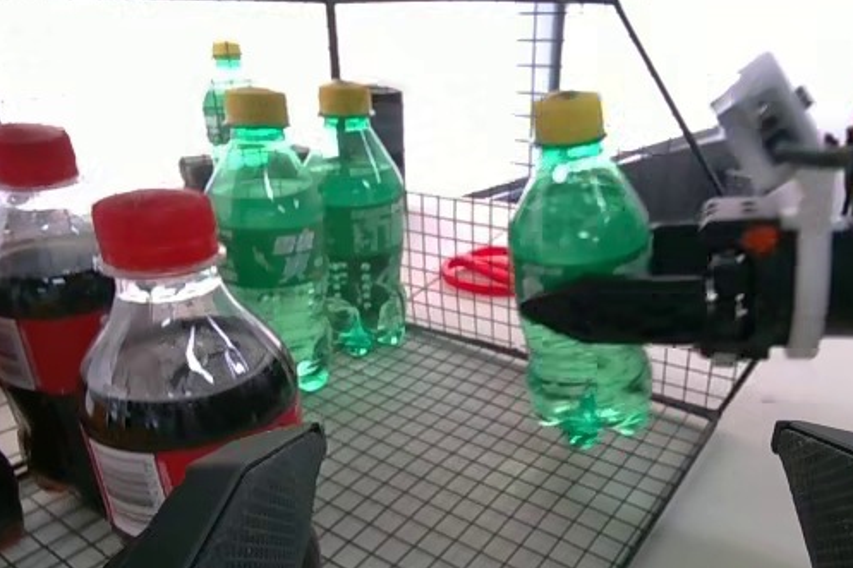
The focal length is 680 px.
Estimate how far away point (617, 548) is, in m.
0.292
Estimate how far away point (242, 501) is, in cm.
7.4
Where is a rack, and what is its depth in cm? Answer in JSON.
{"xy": [481, 539], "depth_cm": 29.3}
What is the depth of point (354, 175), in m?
0.383
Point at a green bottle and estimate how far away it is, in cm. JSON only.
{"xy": [356, 170], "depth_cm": 38.3}
